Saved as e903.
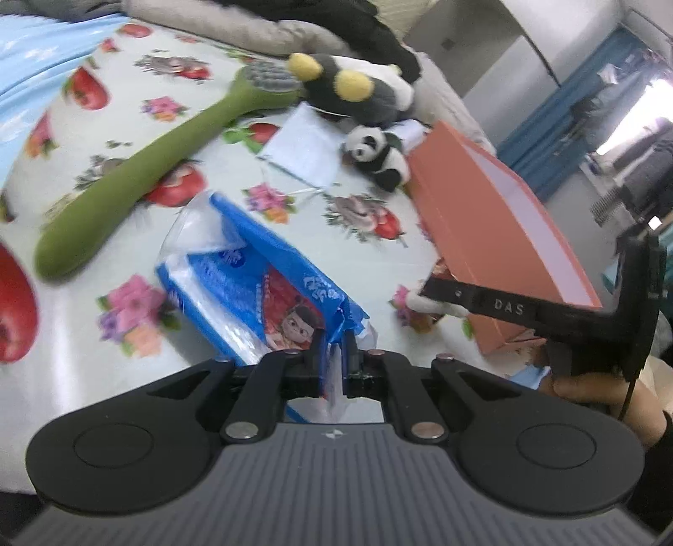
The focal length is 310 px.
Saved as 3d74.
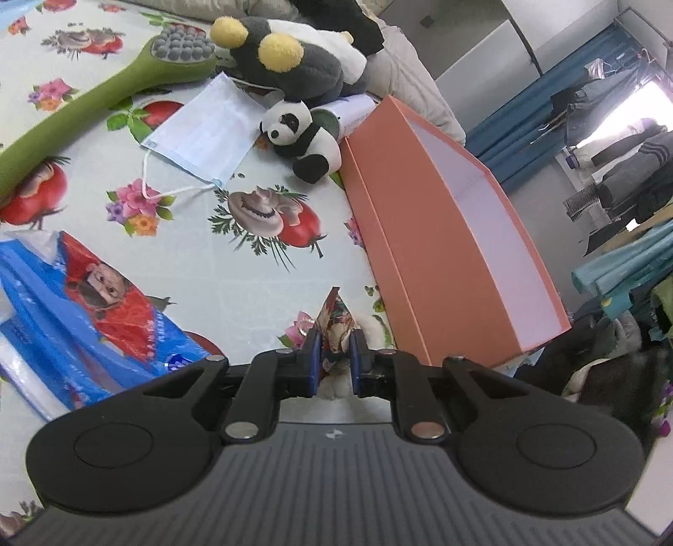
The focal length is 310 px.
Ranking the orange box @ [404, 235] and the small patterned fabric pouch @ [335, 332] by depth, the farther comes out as the orange box.
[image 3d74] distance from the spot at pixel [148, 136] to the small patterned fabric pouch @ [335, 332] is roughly 25.3 cm
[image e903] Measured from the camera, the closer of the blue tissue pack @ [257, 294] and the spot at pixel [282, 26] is the blue tissue pack @ [257, 294].
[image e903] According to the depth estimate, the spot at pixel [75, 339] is 13.6 cm from the camera.
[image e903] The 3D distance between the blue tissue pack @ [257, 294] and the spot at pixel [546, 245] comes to 61.5 cm.
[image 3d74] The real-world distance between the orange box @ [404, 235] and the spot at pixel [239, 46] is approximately 33.6 cm.
